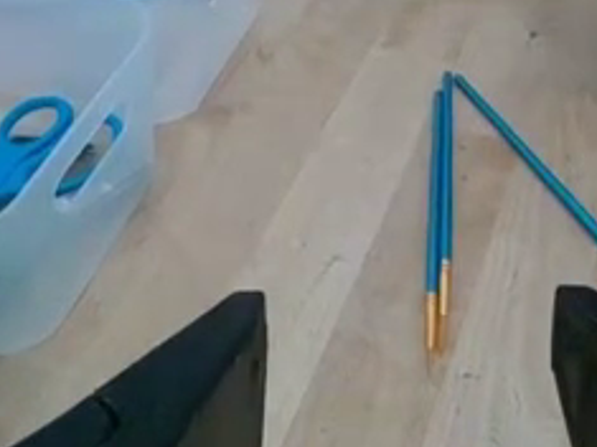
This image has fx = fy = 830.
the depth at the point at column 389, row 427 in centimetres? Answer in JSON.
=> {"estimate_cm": 30.5}
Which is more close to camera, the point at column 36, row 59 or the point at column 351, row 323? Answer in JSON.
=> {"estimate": "point at column 351, row 323"}
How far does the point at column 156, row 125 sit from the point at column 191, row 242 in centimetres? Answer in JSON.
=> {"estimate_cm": 8.0}
